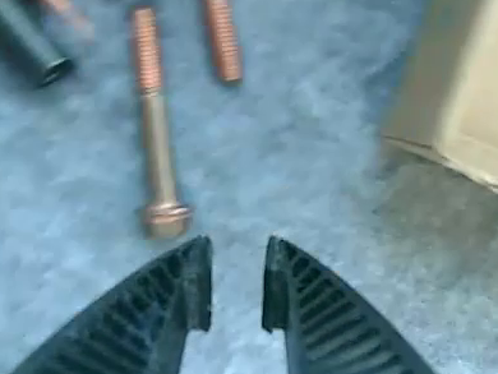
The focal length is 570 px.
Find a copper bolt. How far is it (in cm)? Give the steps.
Position in the image: (167, 217)
Opposite edges: (154, 12), (168, 236)
Size in pixels = √((168 − 154)² + (236 − 12)²) = 224 px
True size ≈ 7.2 cm
Distance from the camera = focal length × true size ÷ size in pixels = 570 × 7.2 ÷ 224 = 18.3 cm
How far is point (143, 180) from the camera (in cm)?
19.2
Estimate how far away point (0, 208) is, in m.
0.190
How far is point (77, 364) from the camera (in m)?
0.088
